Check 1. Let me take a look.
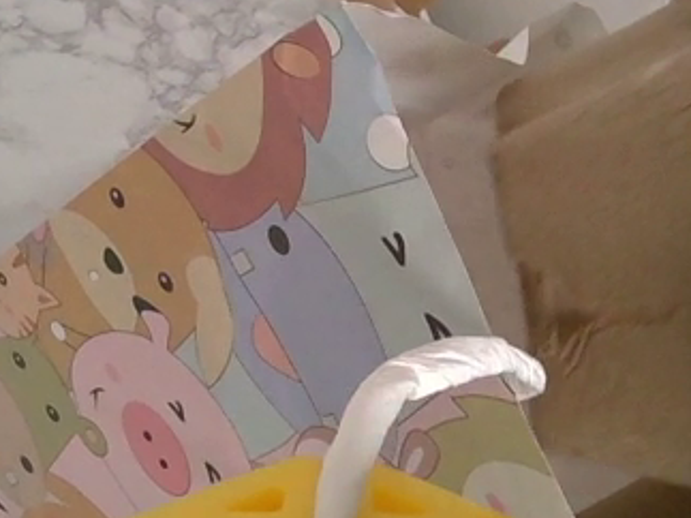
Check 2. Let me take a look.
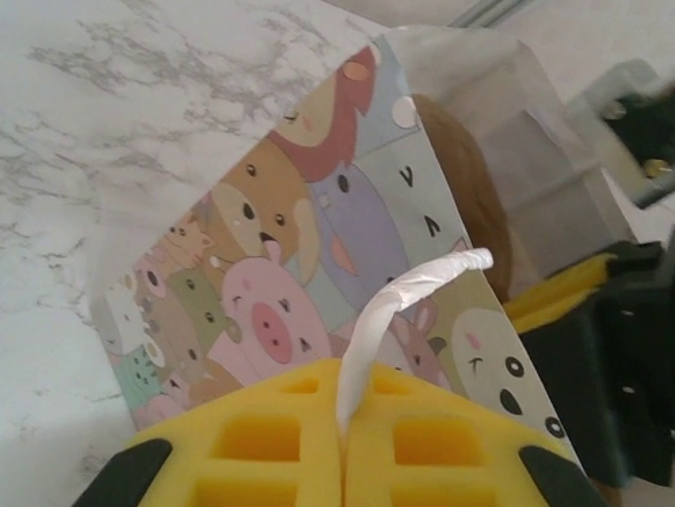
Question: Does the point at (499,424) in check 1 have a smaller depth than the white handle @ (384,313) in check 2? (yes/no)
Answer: No

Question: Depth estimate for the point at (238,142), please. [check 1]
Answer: Around 15.4cm

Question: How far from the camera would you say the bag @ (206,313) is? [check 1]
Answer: Around 17.3cm

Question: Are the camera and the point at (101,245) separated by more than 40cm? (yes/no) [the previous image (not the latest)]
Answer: No

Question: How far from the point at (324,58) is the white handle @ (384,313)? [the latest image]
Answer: Around 56.7cm

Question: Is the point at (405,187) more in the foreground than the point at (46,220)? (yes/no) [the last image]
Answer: Yes

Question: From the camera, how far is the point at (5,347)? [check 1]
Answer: Around 22.7cm

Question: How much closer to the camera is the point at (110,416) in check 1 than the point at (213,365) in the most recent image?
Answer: 3.4cm

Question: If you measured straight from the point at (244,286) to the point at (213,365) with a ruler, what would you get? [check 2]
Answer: Around 5.4cm

